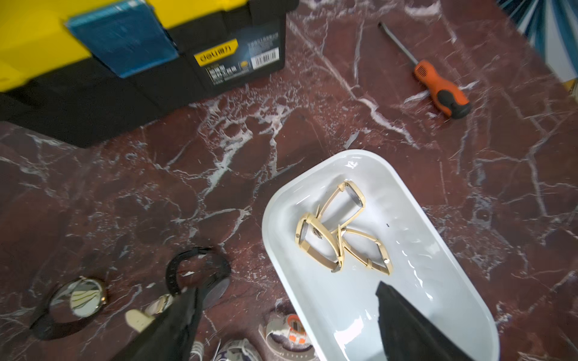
> Give me the depth of the point at <397, 315>.
~0.077 m
> The point at <129, 130> vs the point at <174, 271>: how much deeper into the scene is the first?
~0.044 m
> what is distance between the point at <174, 271> and the point at <129, 130>
~0.208 m
